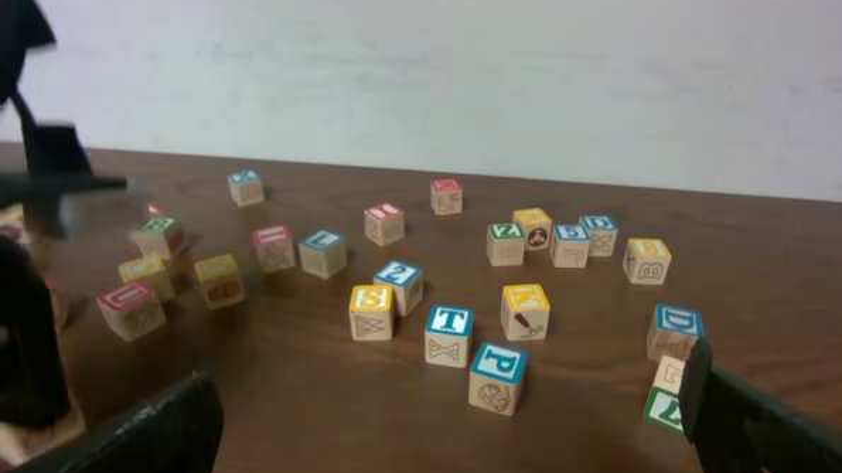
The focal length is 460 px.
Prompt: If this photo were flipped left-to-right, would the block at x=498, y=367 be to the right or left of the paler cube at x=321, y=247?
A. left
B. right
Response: A

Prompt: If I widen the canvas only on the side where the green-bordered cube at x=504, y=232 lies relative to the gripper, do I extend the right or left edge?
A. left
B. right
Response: B

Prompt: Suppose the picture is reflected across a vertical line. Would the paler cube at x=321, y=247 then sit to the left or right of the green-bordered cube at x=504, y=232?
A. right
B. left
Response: A

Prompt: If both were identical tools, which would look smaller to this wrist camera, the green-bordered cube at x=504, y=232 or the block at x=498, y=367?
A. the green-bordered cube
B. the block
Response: A

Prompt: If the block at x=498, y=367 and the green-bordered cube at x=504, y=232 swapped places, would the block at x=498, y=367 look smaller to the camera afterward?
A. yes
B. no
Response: A

